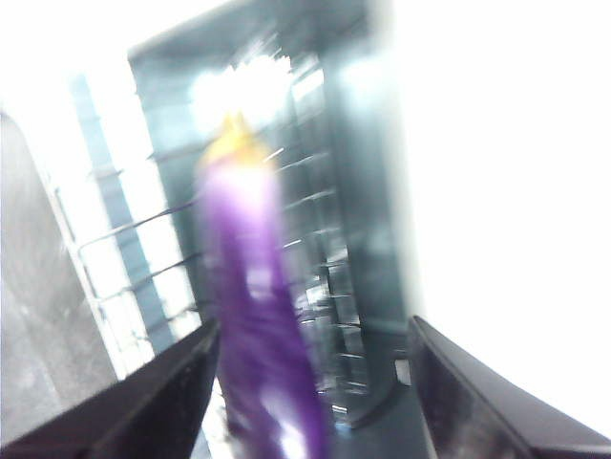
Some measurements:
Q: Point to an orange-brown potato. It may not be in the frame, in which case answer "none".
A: none
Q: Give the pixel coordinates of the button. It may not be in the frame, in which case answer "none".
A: none
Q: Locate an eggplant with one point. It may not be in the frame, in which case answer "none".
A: (253,288)
